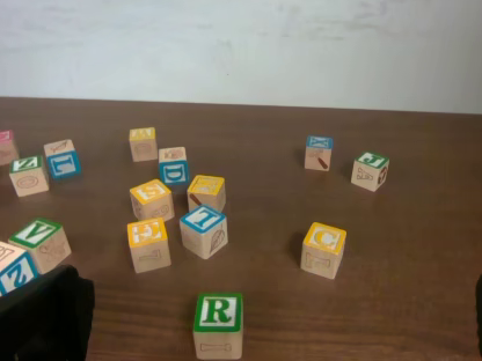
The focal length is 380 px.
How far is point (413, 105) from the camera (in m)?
0.618
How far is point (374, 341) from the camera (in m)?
0.263
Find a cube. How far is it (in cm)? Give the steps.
Pixel: (41, 238)
Opposite edges: (27, 226), (61, 260)
Apparent size = √((61 − 27)² + (260 − 226)²) = 48 px
True size ≈ 4.0 cm
Distance = focal length × true size / apparent size = 380 × 4.0 / 48 = 31.7 cm
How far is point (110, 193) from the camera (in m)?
0.410
